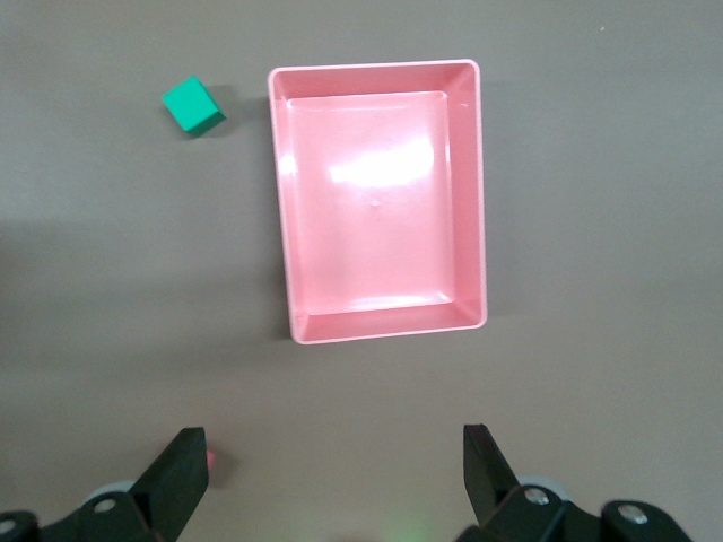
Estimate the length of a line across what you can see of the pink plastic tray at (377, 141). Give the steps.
True size ≈ 32.3 cm
Edges: (373, 65), (386, 334)
Size in the image = sqrt((386 - 373)^2 + (334 - 65)^2) = 269 px
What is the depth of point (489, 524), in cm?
9.1
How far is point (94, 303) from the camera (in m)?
0.60
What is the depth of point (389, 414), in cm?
66.2
